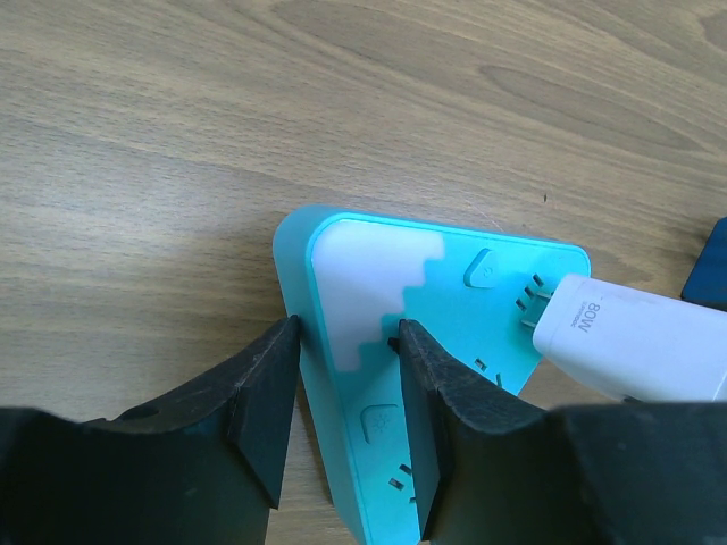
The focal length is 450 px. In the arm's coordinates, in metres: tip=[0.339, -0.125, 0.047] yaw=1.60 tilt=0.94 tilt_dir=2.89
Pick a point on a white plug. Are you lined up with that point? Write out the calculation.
White plug: pixel (629, 343)
Spot straight below the gripper: (349, 327)
Offset right in the image ≈ 0.074 m
Offset up in the image ≈ -0.004 m
Image right, in the arm's axes = (cos(yaw), sin(yaw)) = (cos(1.60), sin(1.60)) = (-0.029, 1.000)
Image up, in the arm's axes = (-sin(yaw), cos(yaw)) = (-1.000, -0.029)
Move = offset right × image right + offset up × image up = 0.074 × (-0.029, 1.000) + (-0.004) × (-1.000, -0.029) = (0.002, 0.074) m
New position = tip + move = (0.339, -0.125) + (0.002, 0.074) = (0.341, -0.051) m
Length of the move = √(0.002² + 0.074²) = 0.074 m
Lined up (within 0.02 m)? 0.074 ≥ 0.02, so no
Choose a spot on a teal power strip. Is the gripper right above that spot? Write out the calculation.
Teal power strip: pixel (357, 271)
Spot straight below the gripper: (349, 327)
Offset right in the image ≈ -0.001 m
Offset up in the image ≈ 0.018 m
Image right, in the arm's axes = (cos(yaw), sin(yaw)) = (cos(1.60), sin(1.60)) = (-0.029, 1.000)
Image up, in the arm's axes = (-sin(yaw), cos(yaw)) = (-1.000, -0.029)
Move = offset right × image right + offset up × image up = -0.001 × (-0.029, 1.000) + 0.018 × (-1.000, -0.029) = (-0.018, -0.002) m
New position = tip + move = (0.339, -0.125) + (-0.018, -0.002) = (0.321, -0.127) m
Length of the move = √((-0.018)² + (-0.002)²) = 0.018 m
Lined up (within 0.02 m)? 0.018 < 0.02, so yes
